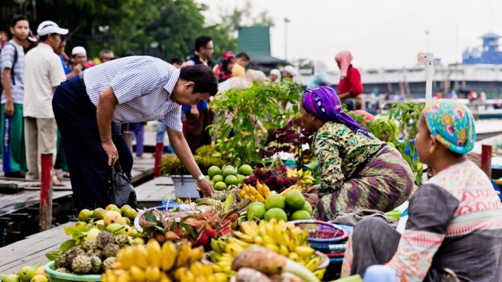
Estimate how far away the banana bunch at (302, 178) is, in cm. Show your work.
Edges: (287, 176), (314, 179)
True size ≈ 26.0 cm
Apparent size = sqrt((314 - 287)^2 + (179 - 176)^2) = 27 px
Focal length ≈ 590 px
Distance from the camera = focal length * true size / apparent size = 590 * 26.0 / 27 = 568.1 cm
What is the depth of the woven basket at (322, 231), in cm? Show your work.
Edges: (290, 221), (348, 235)
True size ≈ 35.2 cm
Apparent size = sqrt((348 - 290)^2 + (235 - 221)^2) = 60 px
Distance from the camera = focal length * true size / apparent size = 590 * 35.2 / 60 = 346.1 cm
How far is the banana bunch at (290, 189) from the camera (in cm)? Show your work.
Edges: (280, 193), (302, 188)
True size ≈ 18.7 cm
Apparent size = sqrt((302 - 280)^2 + (193 - 188)^2) = 23 px
Distance from the camera = focal length * true size / apparent size = 590 * 18.7 / 23 = 479.7 cm
